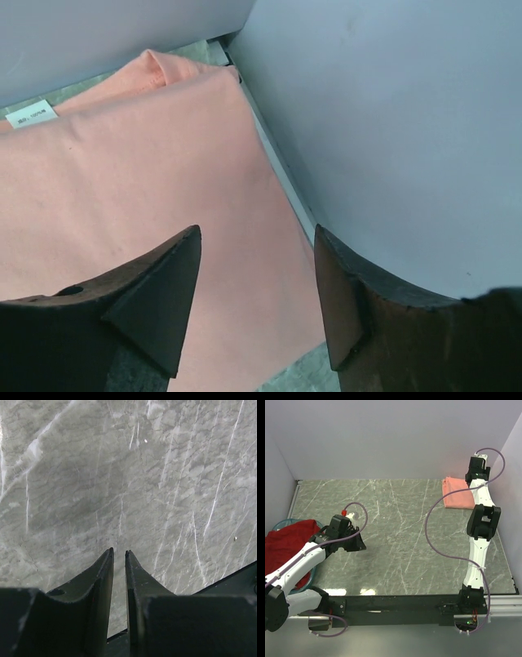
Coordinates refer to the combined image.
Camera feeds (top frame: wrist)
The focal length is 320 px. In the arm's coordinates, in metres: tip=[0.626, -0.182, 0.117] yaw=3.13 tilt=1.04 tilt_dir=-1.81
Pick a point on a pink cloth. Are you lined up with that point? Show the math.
Pink cloth: pixel (147, 212)
Spot straight below the gripper: (223, 234)
Offset right in the image ≈ -0.049 m
Offset up in the image ≈ 0.013 m
Image right, in the arm's axes = (cos(yaw), sin(yaw)) = (cos(3.13), sin(3.13)) = (-1.000, 0.012)
Image up, in the arm's axes = (-sin(yaw), cos(yaw)) = (-0.012, -1.000)
Move = offset right × image right + offset up × image up = -0.049 × (-1.000, 0.012) + 0.013 × (-0.012, -1.000) = (0.049, -0.014) m
Target = tip + move = (0.626, -0.182) + (0.049, -0.014) = (0.675, -0.196) m
Distance to move = √(0.049² + (-0.014)²) = 0.051 m
Lined up (within 0.02 m)? 0.051 ≥ 0.02, so no
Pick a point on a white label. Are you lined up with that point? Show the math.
White label: pixel (31, 114)
Spot straight below the gripper: (223, 234)
Offset right in the image ≈ -0.120 m
Offset up in the image ≈ 0.073 m
Image right, in the arm's axes = (cos(yaw), sin(yaw)) = (cos(3.13), sin(3.13)) = (-1.000, 0.012)
Image up, in the arm's axes = (-sin(yaw), cos(yaw)) = (-0.012, -1.000)
Move = offset right × image right + offset up × image up = -0.120 × (-1.000, 0.012) + 0.073 × (-0.012, -1.000) = (0.119, -0.074) m
Target = tip + move = (0.626, -0.182) + (0.119, -0.074) = (0.745, -0.256) m
Distance to move = √(0.119² + (-0.074)²) = 0.140 m
Lined up (within 0.02 m)? 0.140 ≥ 0.02, so no
